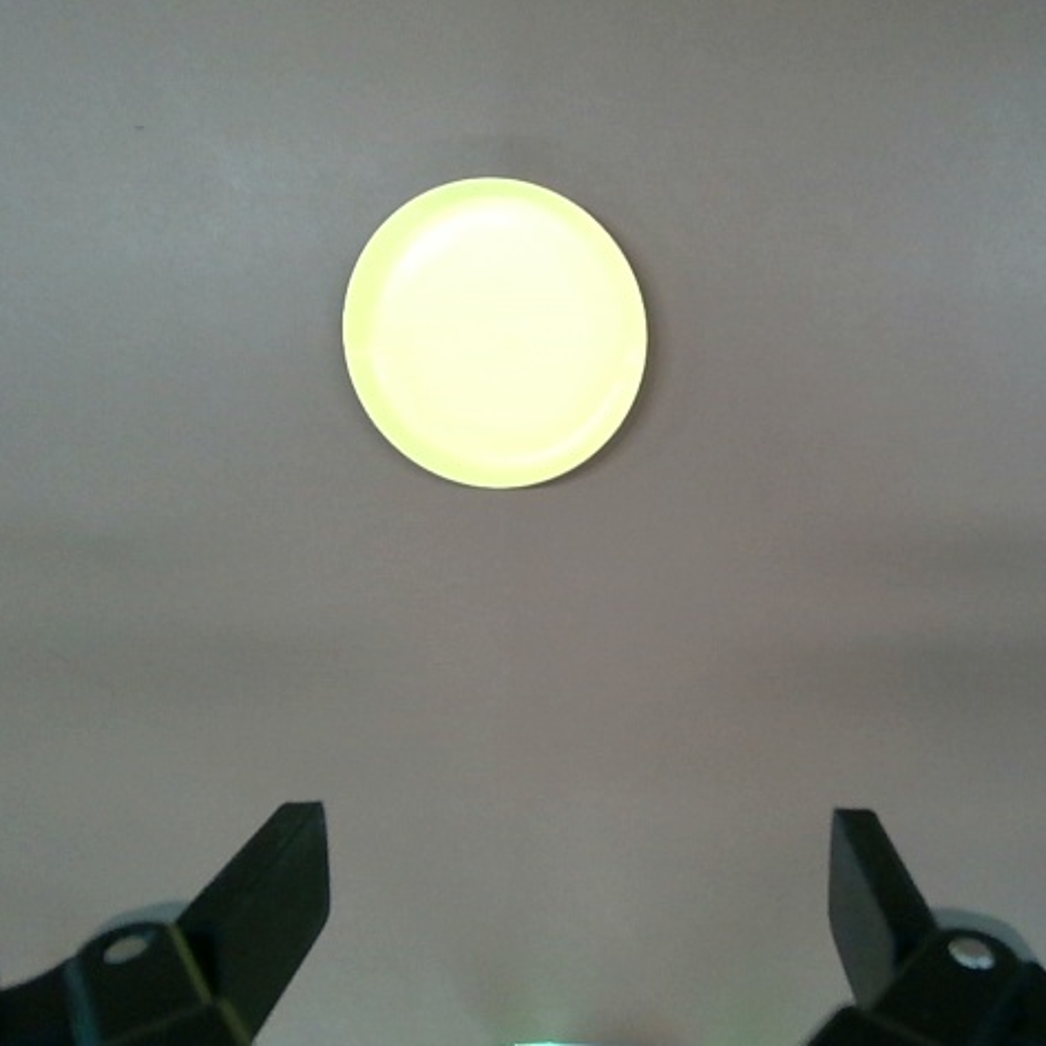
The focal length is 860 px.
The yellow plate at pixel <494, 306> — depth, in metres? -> 0.527 m
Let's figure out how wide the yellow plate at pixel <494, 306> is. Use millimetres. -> 184 mm
